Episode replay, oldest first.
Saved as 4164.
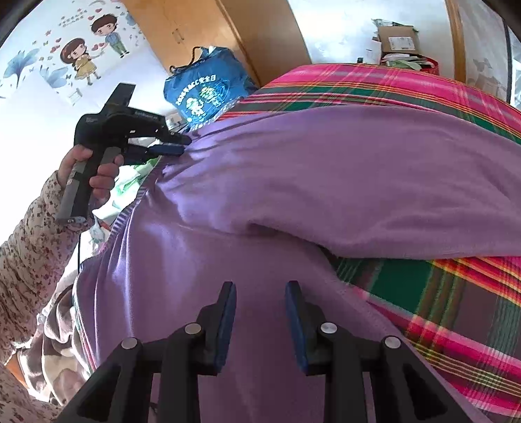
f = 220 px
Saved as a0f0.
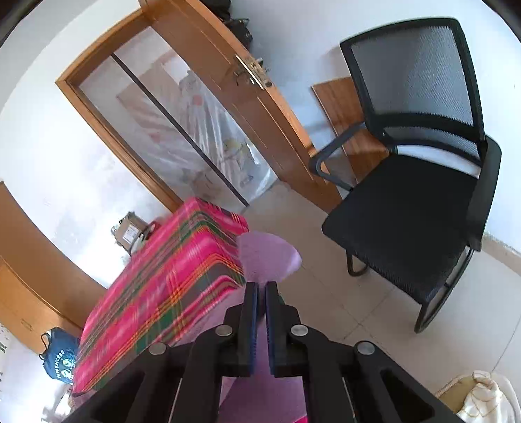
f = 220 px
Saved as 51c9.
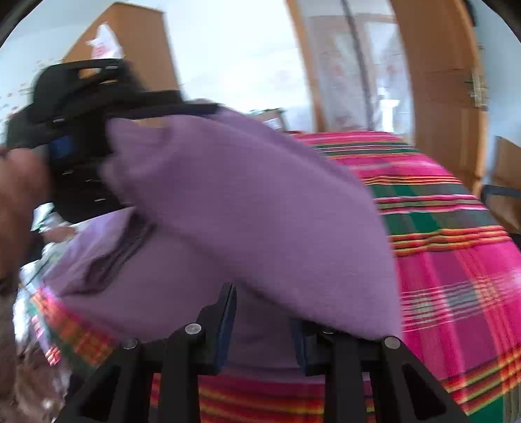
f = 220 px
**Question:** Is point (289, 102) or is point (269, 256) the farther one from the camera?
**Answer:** Point (289, 102).

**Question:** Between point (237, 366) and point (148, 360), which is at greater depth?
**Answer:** Point (237, 366).

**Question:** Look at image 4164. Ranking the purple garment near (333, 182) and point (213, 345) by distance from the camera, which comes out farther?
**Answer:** The purple garment near (333, 182).

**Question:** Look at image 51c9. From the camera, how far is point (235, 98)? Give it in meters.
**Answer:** About 1.428m.

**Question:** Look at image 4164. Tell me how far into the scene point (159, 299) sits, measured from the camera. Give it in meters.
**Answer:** About 0.157m.

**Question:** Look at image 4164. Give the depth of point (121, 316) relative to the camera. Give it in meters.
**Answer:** About 0.160m.

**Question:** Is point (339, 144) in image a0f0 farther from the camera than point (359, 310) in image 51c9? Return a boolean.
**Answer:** True

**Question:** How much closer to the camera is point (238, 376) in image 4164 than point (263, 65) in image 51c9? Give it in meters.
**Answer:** 1.159m.

